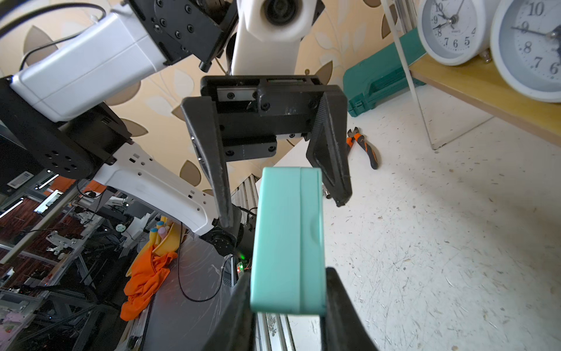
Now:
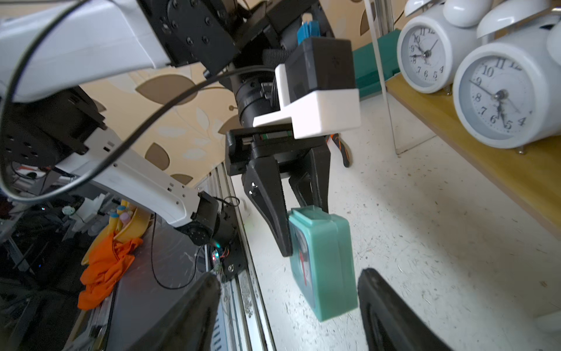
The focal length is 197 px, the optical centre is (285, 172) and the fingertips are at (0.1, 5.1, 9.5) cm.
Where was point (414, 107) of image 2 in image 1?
[445, 84]
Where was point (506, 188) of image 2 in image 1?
out of view
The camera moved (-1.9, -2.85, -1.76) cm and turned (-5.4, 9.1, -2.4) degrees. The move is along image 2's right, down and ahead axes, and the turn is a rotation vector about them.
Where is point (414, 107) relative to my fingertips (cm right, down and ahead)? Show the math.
In image 1: (445, 84)
Lens distortion: small
With the camera's turn undone = (445, 84) rotated by (5.4, -9.1, 2.4) degrees = (408, 78)
Shift in y = 78 − 107 = -29 px
Pixels from centre = 78 − 172 = -94 px
Depth = (focal length × move down − pixels from centre × move ahead) ÷ shift = (197 × (-2.85) − (-94) × (-1.76)) ÷ (-29) = (-561.45 − 165.44) ÷ (-29) = -726.89 ÷ (-29) = 25.1 cm
Right of the camera ≈ 16.5 cm
Down from the camera ≈ -7.6 cm
From the fingertips = (right, down, depth) − fingertips = (16.5, -7.6, 25.1) − (0.1, 5.1, 9.5) = (16.4, -12.7, 15.6) cm
Between the fingers? no
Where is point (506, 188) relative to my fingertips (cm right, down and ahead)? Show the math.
In image 1: out of view, so can't triangulate
Depth ≈ 16.4 cm
Right of the camera ≈ 18.6 cm
Down from the camera ≈ 1.3 cm
From the fingertips = (right, down, depth) − fingertips = (18.6, 1.3, 16.4) − (0.1, 5.1, 9.5) = (18.5, -3.8, 6.9) cm
Between the fingers? no
